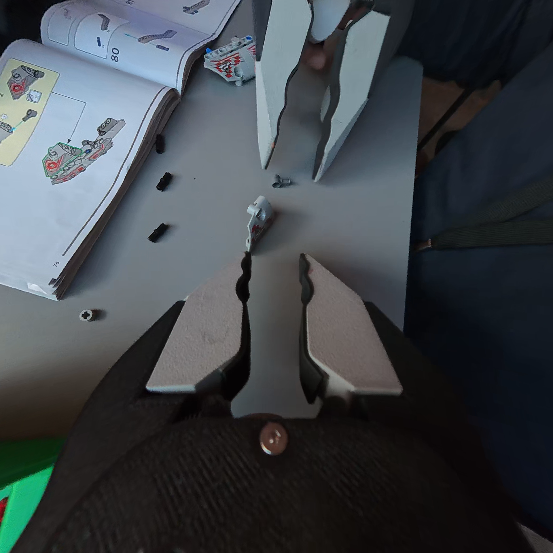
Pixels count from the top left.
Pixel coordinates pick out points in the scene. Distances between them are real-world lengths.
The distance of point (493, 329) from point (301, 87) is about 27.1 cm.
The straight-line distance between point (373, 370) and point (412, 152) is 24.9 cm.
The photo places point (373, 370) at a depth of 6.8 cm.
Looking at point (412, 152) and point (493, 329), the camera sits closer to point (493, 329).
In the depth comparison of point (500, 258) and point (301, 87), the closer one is point (500, 258).
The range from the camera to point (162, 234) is 17.5 cm.
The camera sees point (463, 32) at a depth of 24.7 cm.
